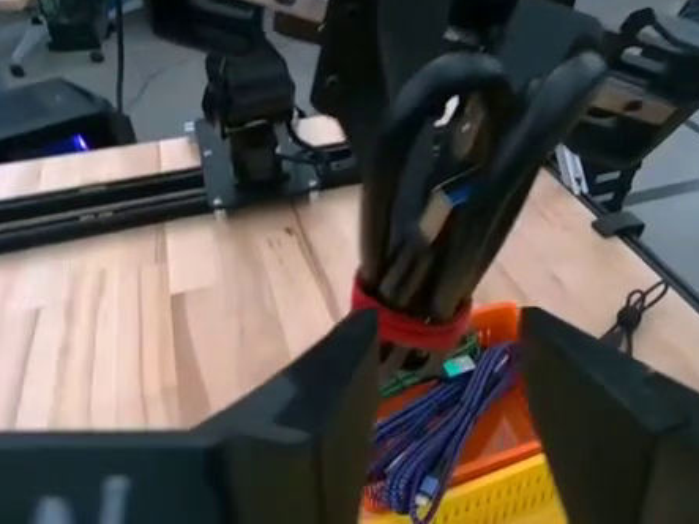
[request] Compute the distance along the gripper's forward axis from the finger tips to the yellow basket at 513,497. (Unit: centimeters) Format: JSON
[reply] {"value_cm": 14.6}
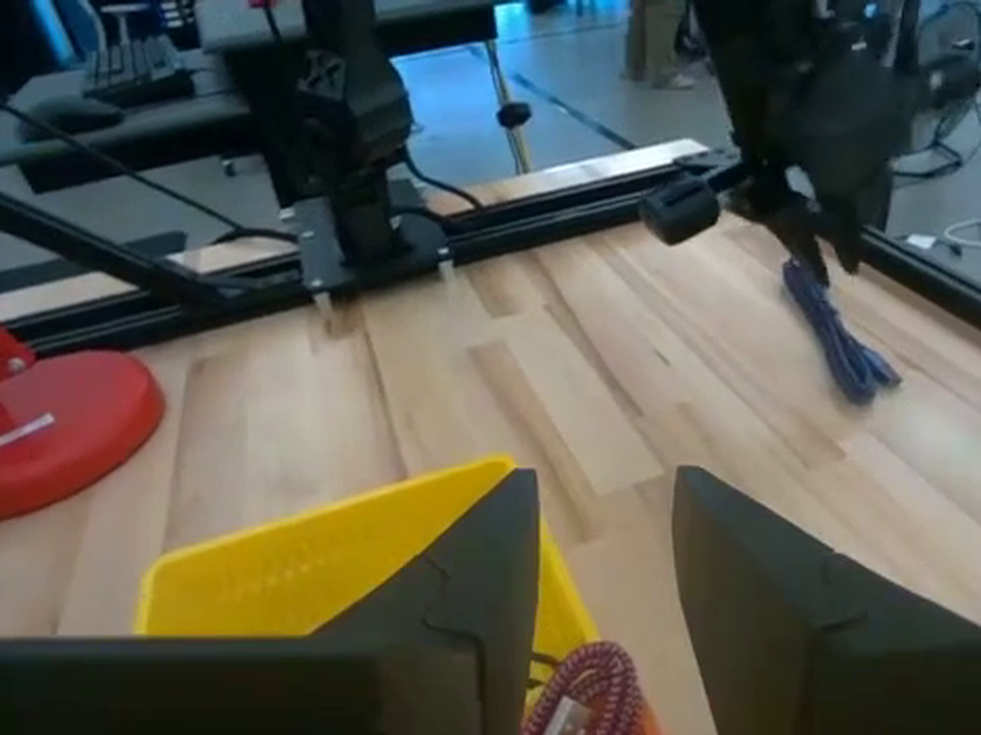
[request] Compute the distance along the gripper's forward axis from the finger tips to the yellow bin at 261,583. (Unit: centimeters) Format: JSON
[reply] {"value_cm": 13.7}
